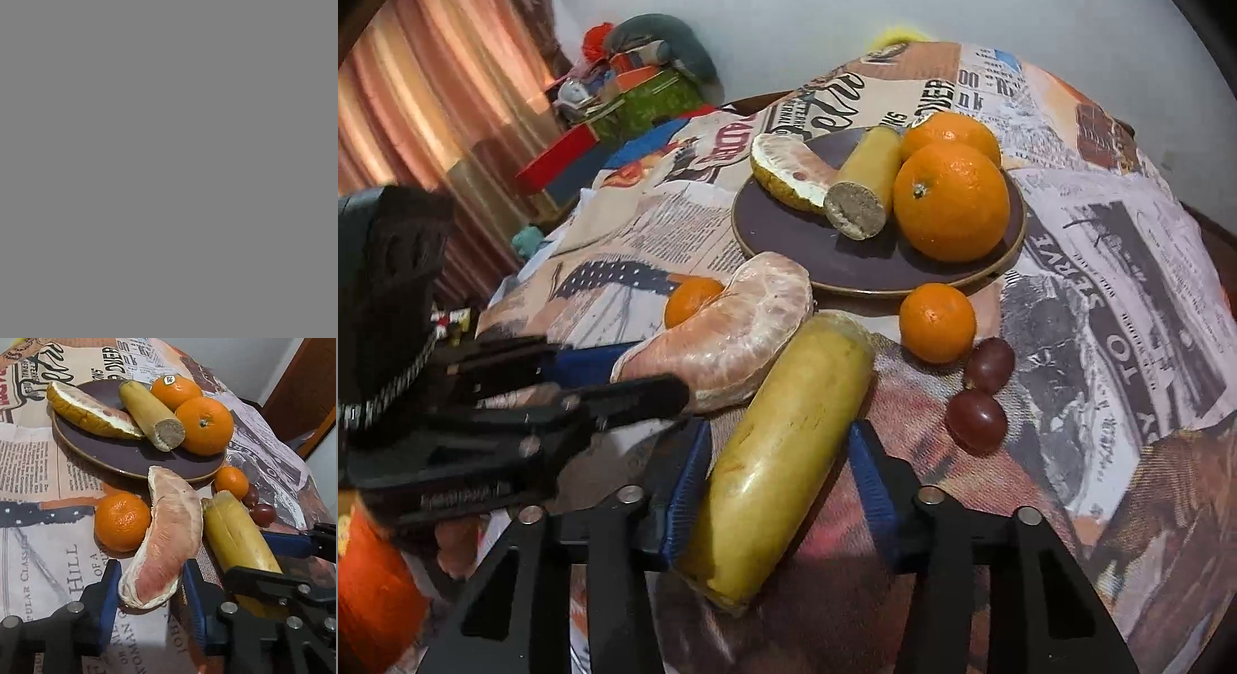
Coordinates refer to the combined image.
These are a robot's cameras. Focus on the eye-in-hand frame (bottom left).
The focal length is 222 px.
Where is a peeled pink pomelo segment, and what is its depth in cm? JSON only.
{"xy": [171, 526], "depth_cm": 13.2}
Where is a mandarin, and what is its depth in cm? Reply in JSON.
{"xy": [122, 526], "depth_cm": 12.5}
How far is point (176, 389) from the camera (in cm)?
21.9
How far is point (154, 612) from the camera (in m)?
0.118
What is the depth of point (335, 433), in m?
0.925
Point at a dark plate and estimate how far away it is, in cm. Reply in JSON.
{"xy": [95, 457], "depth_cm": 16.9}
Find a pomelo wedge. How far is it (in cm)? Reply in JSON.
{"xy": [88, 411], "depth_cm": 18.1}
